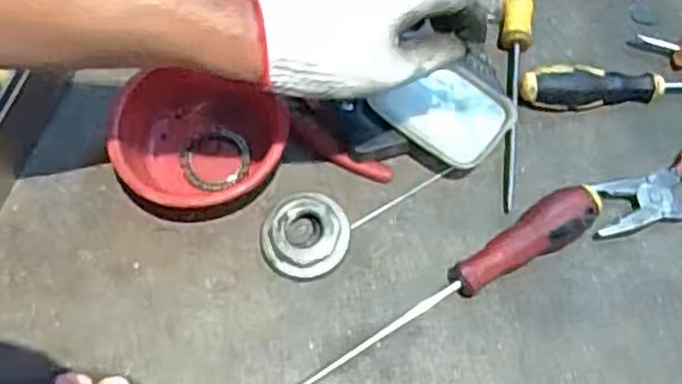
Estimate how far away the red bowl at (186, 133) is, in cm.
52.1
